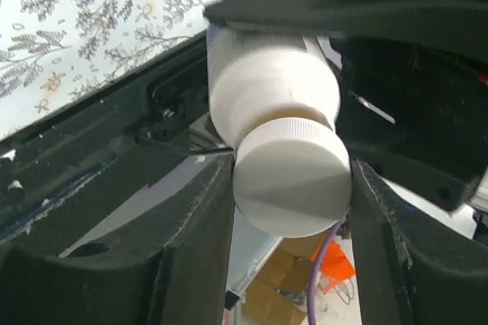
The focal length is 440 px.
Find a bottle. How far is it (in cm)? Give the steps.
Location: (274, 91)
Edges: (265, 34), (293, 235)
Size in pixels = sqrt((293 - 265)^2 + (235 - 34)^2) = 203 px
True size: about 7.3 cm
Depth = focal length * true size / size in pixels = 440 * 7.3 / 203 = 15.8 cm
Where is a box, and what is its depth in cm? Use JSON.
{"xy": [276, 289], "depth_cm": 221.5}
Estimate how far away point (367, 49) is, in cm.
21.4
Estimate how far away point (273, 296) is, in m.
2.235
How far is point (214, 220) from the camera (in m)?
0.109
